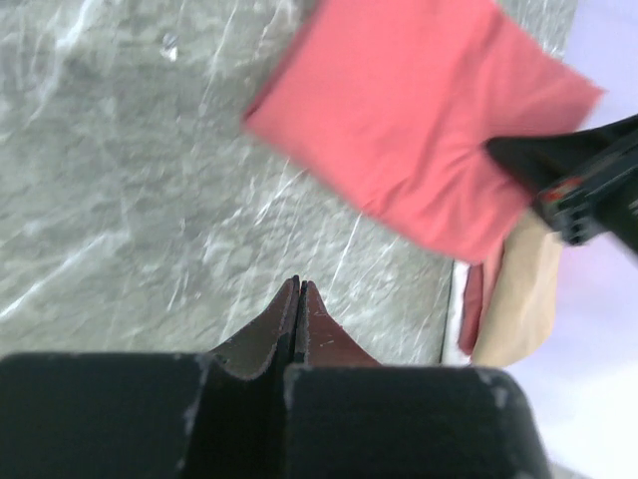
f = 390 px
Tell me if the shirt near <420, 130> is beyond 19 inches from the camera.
No
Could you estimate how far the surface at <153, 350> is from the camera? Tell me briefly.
I'd say 10.7 inches.
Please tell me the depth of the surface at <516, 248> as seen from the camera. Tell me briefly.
Roughly 18.0 inches from the viewpoint.
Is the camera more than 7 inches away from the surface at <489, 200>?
Yes
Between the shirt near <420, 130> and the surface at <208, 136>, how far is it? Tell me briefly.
Roughly 6.4 inches in a straight line.
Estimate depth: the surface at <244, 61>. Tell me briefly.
Close to 9.9 inches.
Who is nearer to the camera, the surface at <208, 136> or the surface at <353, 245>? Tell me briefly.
The surface at <208, 136>.
